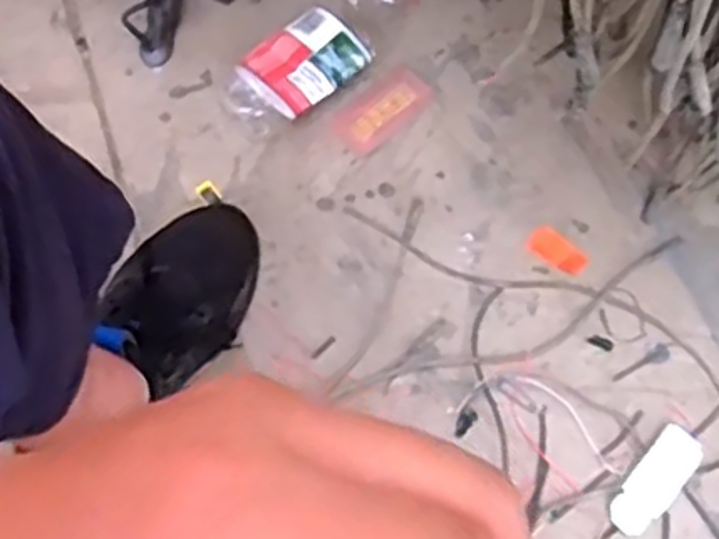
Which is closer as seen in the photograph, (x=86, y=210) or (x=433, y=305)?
(x=86, y=210)

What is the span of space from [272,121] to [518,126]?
0.707ft

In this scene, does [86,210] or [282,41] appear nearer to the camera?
[86,210]

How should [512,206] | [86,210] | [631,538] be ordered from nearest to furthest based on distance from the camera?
1. [86,210]
2. [631,538]
3. [512,206]

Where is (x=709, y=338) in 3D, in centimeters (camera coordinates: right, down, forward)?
(28.8, 5.7, 78.5)

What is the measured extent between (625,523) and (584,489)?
3.9 centimetres

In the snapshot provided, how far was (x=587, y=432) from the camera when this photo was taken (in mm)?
755

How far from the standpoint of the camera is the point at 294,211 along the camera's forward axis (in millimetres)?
818

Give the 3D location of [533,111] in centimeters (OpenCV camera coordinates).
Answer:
(15.3, -13.9, 83.5)

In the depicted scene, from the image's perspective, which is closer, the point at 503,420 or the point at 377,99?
the point at 503,420

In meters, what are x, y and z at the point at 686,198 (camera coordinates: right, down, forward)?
(0.276, -0.060, 0.807)

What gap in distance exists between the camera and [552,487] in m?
0.737

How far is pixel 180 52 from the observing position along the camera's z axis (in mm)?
856

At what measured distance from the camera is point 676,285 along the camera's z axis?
79.6 cm

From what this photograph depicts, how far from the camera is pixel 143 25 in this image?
2.782ft

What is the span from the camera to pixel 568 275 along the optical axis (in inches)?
31.32

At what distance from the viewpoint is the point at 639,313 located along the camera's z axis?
78.8cm

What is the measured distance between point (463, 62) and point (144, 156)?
298mm

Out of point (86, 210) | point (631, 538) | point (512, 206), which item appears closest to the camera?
point (86, 210)

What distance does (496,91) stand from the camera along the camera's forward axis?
33.22 inches

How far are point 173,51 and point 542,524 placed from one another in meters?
0.513

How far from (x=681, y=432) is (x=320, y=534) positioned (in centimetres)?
65.9

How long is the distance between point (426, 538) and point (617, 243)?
0.680m
